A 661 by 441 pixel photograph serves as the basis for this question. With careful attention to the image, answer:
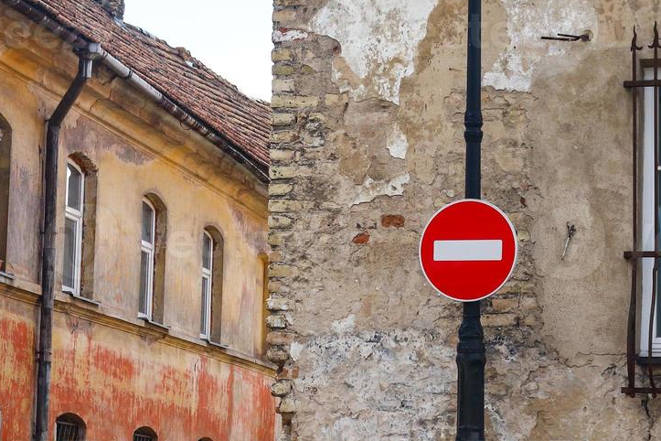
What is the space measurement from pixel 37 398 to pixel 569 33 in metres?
12.0

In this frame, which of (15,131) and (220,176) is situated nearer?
(15,131)

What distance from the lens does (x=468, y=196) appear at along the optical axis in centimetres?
893

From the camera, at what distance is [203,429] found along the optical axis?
26.0m

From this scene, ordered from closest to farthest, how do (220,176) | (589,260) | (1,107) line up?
(589,260) < (1,107) < (220,176)

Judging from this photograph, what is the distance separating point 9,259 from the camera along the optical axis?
1986 cm

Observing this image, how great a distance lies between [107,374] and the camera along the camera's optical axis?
22493mm

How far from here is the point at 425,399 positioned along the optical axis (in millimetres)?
10133

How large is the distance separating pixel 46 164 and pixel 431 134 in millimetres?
11343

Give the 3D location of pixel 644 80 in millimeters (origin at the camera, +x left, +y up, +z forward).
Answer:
(-2033, 910, 10202)

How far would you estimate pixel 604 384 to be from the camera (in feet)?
32.4

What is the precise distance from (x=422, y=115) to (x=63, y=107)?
11.5m

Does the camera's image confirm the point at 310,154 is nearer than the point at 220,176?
Yes

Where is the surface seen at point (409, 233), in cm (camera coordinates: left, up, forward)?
(-52, -9, 1033)

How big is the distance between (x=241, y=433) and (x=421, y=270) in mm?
18183

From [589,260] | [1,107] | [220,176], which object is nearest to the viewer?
[589,260]

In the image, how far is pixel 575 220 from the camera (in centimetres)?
1006

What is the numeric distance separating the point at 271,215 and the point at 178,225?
14961 mm

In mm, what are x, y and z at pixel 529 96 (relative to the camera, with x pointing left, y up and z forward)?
(-1296, 805, 10248)

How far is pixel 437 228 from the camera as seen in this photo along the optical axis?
345 inches

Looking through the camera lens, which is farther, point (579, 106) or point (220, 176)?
point (220, 176)

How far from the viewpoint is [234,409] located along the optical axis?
2764cm

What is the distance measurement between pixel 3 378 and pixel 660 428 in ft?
38.1
